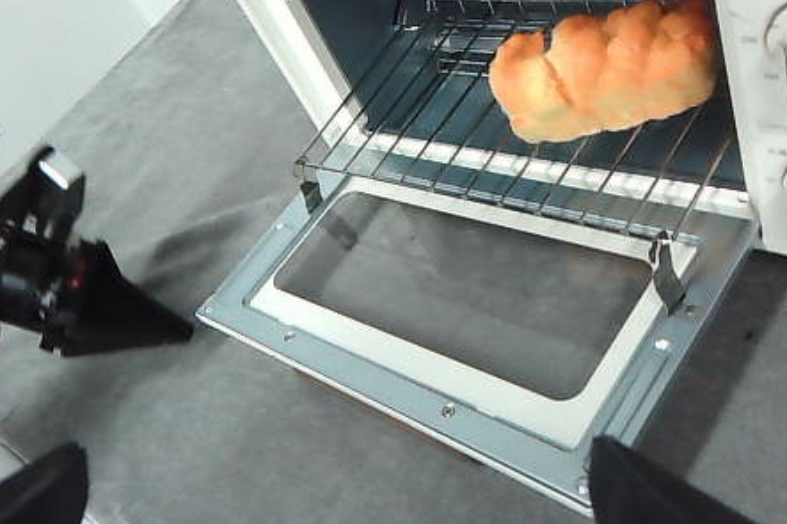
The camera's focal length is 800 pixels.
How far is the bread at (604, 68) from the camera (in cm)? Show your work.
Real size ≈ 5.4 cm
Opposite edges: (593, 17), (617, 128)
Size in pixels = √((617 − 593)² + (128 − 17)²) = 114 px
Distance from the camera = focal length × real size / size in pixels = 800 × 5.4 / 114 = 37.9 cm
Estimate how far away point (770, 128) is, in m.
0.323
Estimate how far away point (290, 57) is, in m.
0.516
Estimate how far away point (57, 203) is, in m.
0.497
